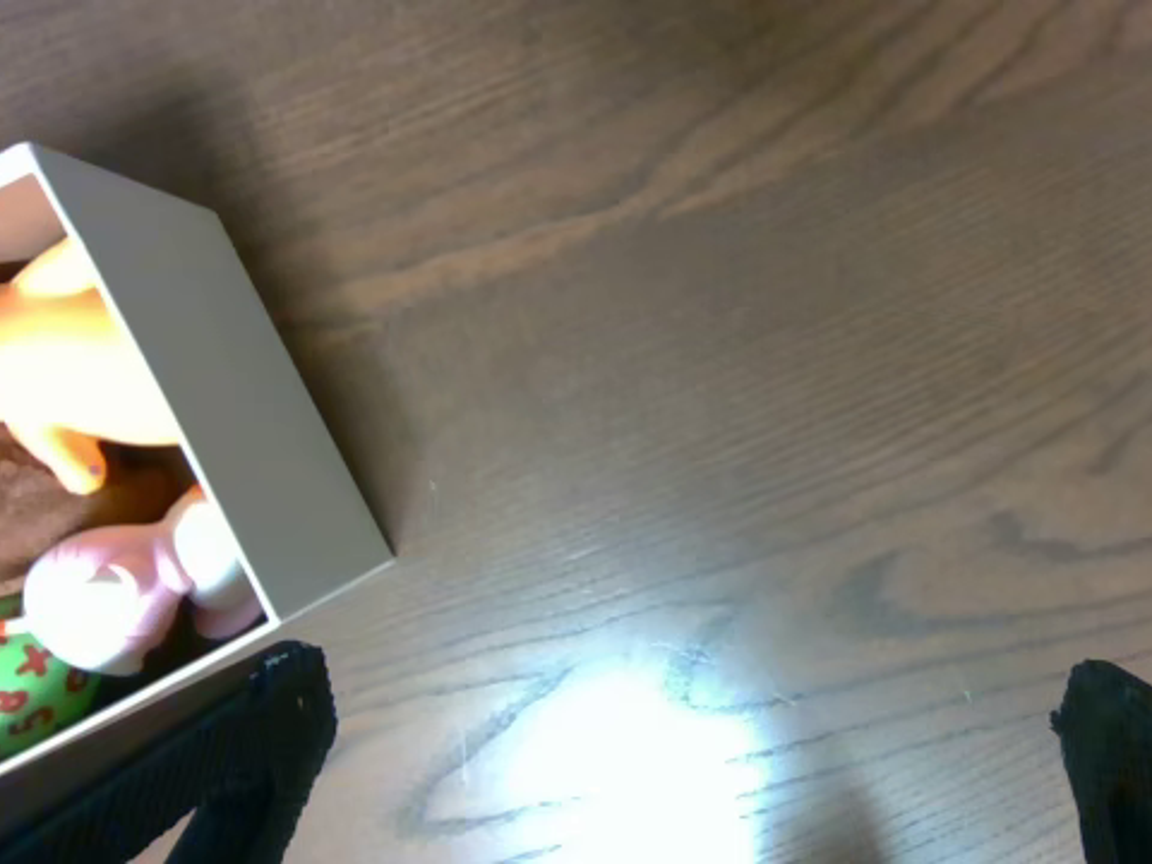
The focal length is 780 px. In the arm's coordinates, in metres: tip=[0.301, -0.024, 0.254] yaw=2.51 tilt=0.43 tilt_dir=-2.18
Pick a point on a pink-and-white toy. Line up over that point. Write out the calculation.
Pink-and-white toy: pixel (111, 584)
Spot straight below the gripper: (699, 507)
Offset right in the image ≈ -0.221 m
Offset up in the image ≈ -0.023 m
Image right, in the arm's axes = (cos(yaw), sin(yaw)) = (cos(2.51), sin(2.51)) = (-0.807, 0.590)
Image up, in the arm's axes = (-sin(yaw), cos(yaw)) = (-0.590, -0.807)
Move = offset right × image right + offset up × image up = -0.221 × (-0.807, 0.590) + (-0.023) × (-0.590, -0.807) = (0.192, -0.112) m
Target = tip + move = (0.301, -0.024) + (0.192, -0.112) = (0.493, -0.136) m
Length of the move = √(0.192² + (-0.112)²) = 0.222 m
Lined up already (within 0.02 m)? 0.222 ≥ 0.02, so no
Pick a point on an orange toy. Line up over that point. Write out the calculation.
Orange toy: pixel (37, 368)
Spot straight below the gripper: (699, 507)
Offset right in the image ≈ -0.252 m
Offset up in the image ≈ 0.058 m
Image right, in the arm's axes = (cos(yaw), sin(yaw)) = (cos(2.51), sin(2.51)) = (-0.807, 0.590)
Image up, in the arm's axes = (-sin(yaw), cos(yaw)) = (-0.590, -0.807)
Move = offset right × image right + offset up × image up = -0.252 × (-0.807, 0.590) + 0.058 × (-0.590, -0.807) = (0.169, -0.195) m
Target = tip + move = (0.301, -0.024) + (0.169, -0.195) = (0.470, -0.219) m
Length of the move = √(0.169² + (-0.195)²) = 0.258 m
Lined up already (within 0.02 m)? 0.258 ≥ 0.02, so no
